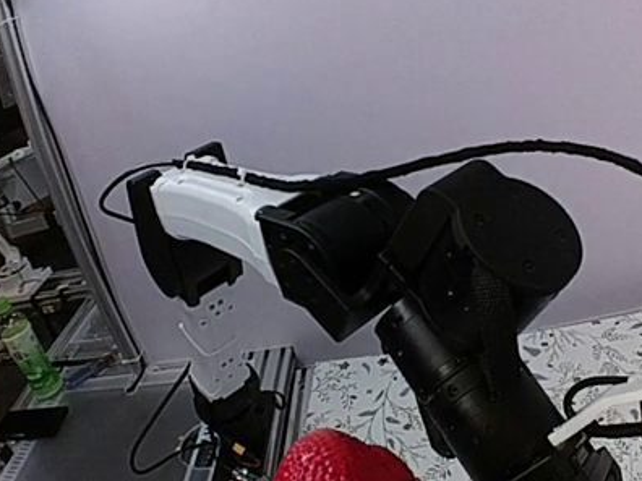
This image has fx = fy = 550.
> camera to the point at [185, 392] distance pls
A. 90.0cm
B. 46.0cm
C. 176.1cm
A
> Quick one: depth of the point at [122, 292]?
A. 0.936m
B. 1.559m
A
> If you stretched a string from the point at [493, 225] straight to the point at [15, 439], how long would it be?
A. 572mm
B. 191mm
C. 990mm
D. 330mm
C
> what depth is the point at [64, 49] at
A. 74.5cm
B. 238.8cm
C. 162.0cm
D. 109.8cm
A
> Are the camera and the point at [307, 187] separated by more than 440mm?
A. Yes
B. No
B
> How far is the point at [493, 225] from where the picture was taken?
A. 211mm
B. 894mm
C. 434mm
A
